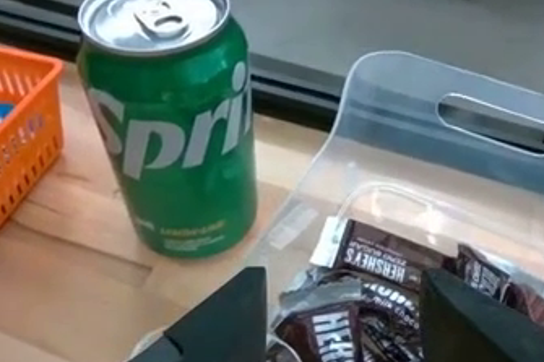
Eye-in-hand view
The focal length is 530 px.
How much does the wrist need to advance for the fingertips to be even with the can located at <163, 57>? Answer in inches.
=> Around 3.5 inches forward.
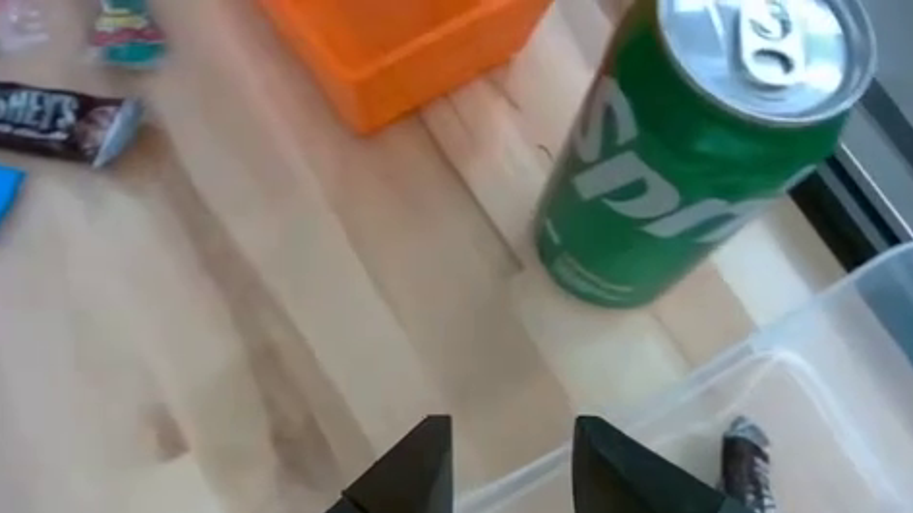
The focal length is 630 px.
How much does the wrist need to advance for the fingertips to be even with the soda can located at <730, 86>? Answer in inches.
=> Around 2.4 inches forward.
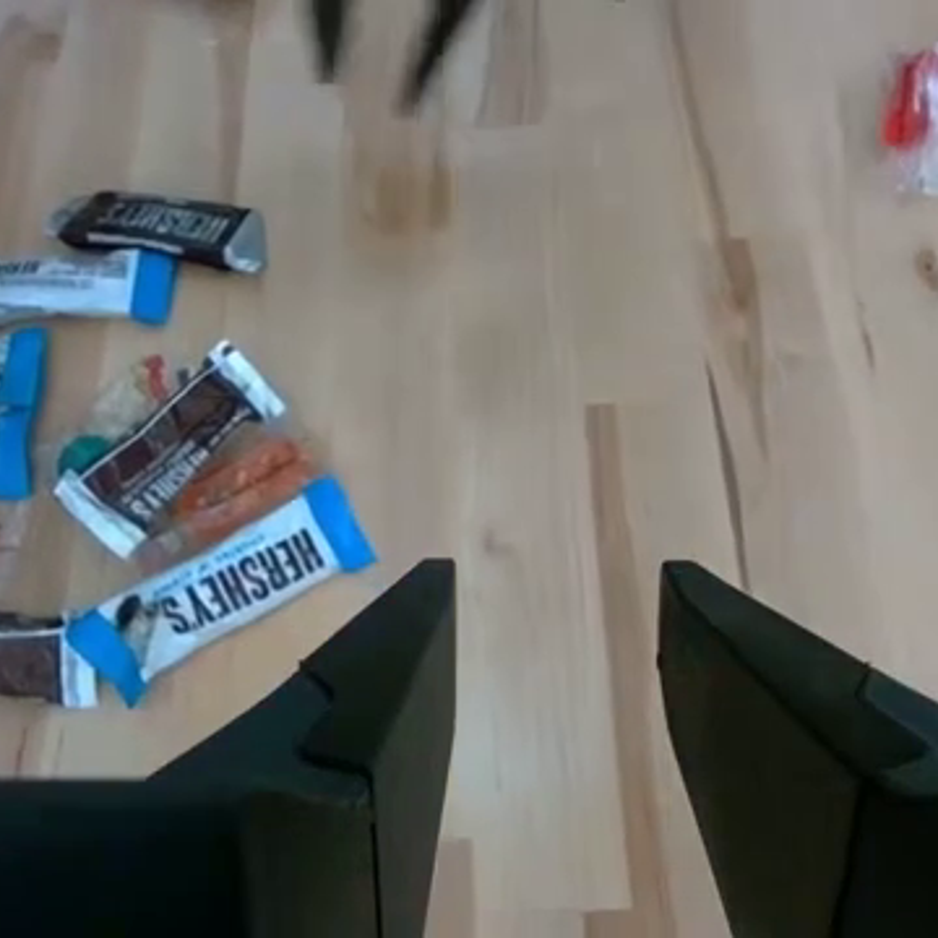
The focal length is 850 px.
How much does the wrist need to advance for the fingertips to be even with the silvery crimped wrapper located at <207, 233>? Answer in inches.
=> Around 9.2 inches forward.
